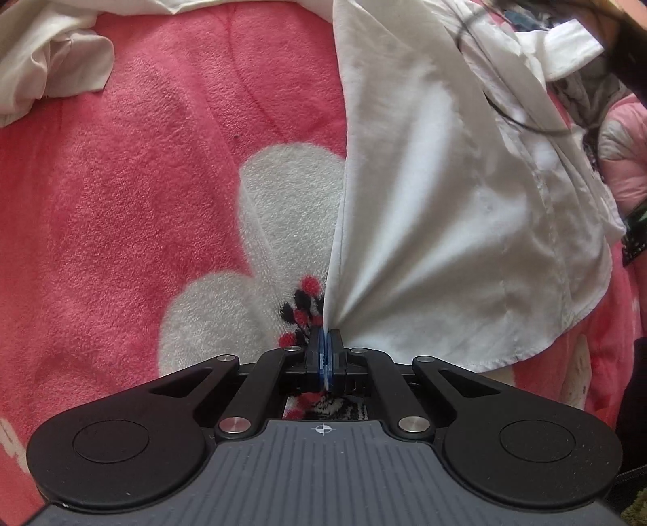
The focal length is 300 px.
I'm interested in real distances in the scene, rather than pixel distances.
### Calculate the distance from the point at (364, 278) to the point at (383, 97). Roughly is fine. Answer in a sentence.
They're about 5 in apart.

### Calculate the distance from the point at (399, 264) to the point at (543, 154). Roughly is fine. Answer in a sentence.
They're about 9 in apart.

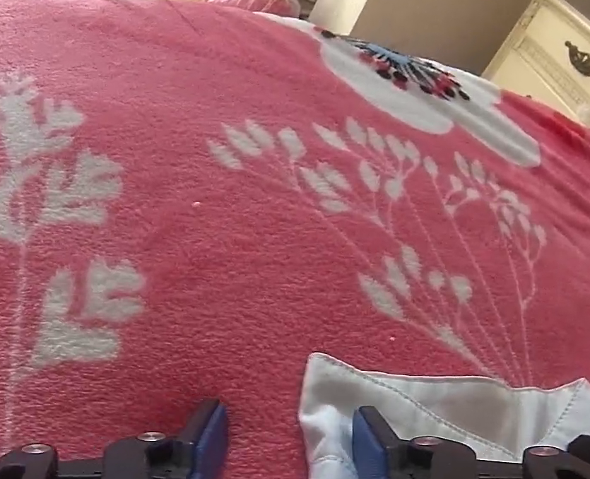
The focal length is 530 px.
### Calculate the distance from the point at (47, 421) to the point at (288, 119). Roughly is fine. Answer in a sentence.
They're about 8 in apart.

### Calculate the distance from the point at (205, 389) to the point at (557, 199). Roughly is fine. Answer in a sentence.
They're about 13 in apart.

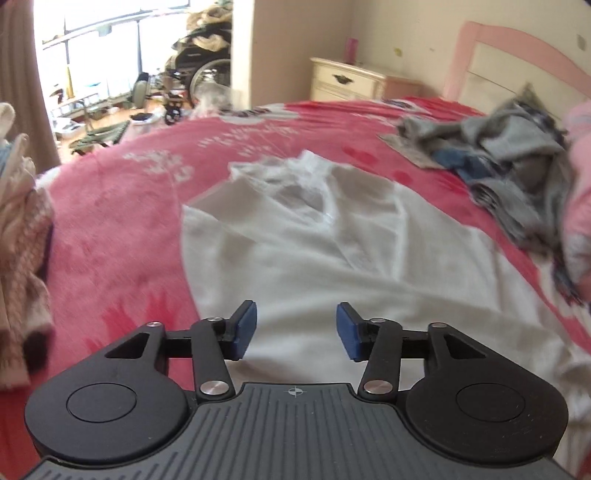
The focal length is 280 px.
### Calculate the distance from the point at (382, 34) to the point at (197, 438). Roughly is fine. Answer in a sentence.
They're about 81 in apart.

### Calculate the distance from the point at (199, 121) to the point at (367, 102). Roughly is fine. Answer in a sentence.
They're about 23 in apart.

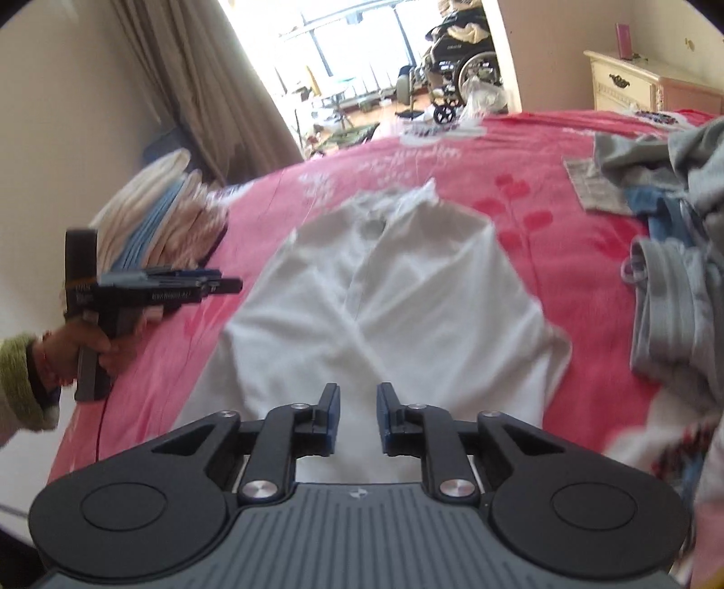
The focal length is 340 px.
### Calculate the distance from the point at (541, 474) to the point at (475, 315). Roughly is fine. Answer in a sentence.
They're about 11 in apart.

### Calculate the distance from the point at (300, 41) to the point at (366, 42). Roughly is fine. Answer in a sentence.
They're about 26 in apart.

